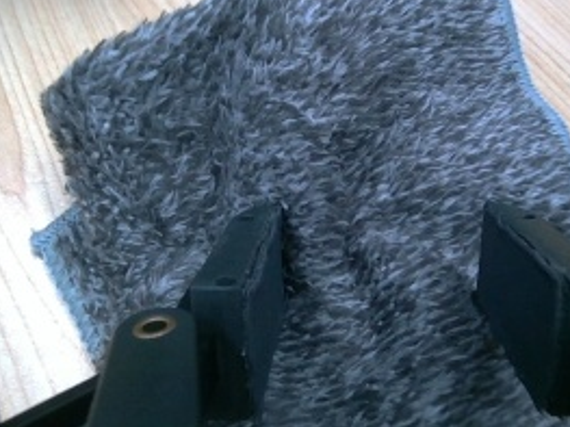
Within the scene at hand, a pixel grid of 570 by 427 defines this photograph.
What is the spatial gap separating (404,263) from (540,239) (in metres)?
0.036

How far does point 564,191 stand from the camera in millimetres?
115

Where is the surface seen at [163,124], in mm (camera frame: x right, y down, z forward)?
(-31, -23, 126)

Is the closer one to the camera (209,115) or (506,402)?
(506,402)

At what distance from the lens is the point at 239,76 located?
13.5 centimetres

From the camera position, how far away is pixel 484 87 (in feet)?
0.448

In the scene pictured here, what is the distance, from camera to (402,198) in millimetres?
120

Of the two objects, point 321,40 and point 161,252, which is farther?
point 321,40

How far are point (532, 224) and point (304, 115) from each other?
0.067 meters

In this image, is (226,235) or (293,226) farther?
(293,226)

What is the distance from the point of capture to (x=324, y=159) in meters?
0.124

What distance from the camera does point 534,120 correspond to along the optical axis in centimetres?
12.8

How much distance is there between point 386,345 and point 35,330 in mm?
89

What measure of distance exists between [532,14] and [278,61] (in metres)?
0.110

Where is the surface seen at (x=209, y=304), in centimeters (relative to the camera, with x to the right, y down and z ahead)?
(-1.1, 1.3, 7.0)

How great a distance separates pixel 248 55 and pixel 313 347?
85 millimetres

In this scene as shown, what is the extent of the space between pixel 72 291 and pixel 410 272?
3.11 inches

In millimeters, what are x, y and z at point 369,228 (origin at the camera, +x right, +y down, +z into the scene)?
(21, 4, 116)

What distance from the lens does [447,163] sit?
123mm

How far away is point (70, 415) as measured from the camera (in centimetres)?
6.3

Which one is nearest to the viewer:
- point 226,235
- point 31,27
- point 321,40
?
point 226,235

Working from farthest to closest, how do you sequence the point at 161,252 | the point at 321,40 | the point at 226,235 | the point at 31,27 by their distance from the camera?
the point at 31,27 > the point at 321,40 > the point at 161,252 > the point at 226,235

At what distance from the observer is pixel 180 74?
131 mm
